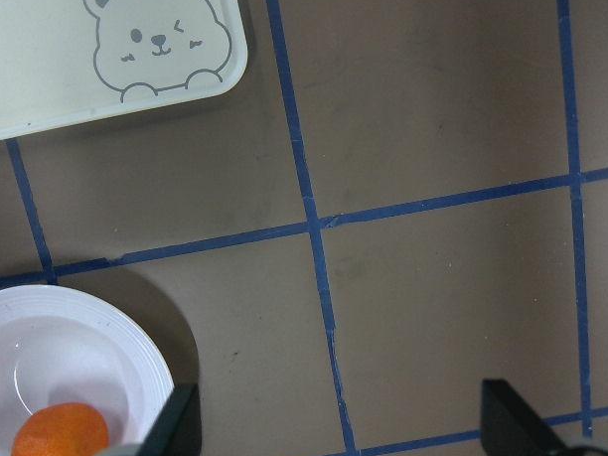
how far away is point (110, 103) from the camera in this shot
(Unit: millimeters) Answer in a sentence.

The camera sees point (110, 103) at a depth of 390 mm.

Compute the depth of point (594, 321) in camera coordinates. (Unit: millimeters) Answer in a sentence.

The estimated depth of point (594, 321) from the camera is 438 mm.

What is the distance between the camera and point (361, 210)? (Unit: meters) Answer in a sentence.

The distance between the lens and point (361, 210) is 0.413 m.

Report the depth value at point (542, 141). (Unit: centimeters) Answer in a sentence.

Looking through the camera, point (542, 141) is about 40.1 cm away.

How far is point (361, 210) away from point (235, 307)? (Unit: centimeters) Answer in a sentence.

The real-world distance between point (361, 210) and point (235, 307) is approximately 14.8 cm.

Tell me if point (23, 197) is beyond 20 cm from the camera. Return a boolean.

True

